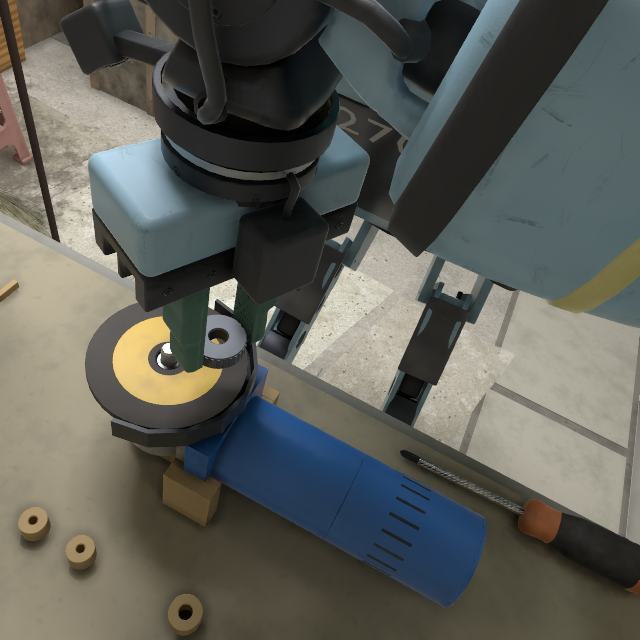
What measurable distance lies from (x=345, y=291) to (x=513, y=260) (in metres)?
1.620

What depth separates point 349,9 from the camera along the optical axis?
147 millimetres

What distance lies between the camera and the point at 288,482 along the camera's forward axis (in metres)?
0.369

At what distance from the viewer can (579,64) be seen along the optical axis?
0.125 metres

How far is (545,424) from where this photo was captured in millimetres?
1627

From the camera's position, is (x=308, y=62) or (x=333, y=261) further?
(x=333, y=261)

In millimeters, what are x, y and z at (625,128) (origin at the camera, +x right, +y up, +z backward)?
(67, 42, -131)

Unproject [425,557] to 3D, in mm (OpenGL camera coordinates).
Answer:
(64, -143, -358)

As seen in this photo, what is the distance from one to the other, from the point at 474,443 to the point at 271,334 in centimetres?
81.4

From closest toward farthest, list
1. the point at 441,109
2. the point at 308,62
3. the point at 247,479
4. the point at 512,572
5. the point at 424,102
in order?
the point at 441,109
the point at 424,102
the point at 308,62
the point at 247,479
the point at 512,572

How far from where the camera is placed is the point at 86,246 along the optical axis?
66.22 inches

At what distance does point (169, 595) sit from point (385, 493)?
6.00 inches

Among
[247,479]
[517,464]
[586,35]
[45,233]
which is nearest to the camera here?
[586,35]

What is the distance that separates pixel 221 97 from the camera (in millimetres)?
181

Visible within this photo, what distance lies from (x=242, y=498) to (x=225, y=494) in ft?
0.041

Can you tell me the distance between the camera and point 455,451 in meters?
0.504

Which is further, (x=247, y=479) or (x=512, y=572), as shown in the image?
(x=512, y=572)

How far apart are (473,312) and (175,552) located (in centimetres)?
62.6

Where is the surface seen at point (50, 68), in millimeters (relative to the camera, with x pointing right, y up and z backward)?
(-994, 927, -2187)

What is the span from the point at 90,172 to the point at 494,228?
0.503 ft

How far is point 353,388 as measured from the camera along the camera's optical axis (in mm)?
1568

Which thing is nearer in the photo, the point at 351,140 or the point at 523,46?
the point at 523,46

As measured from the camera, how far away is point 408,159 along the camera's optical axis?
0.165 m
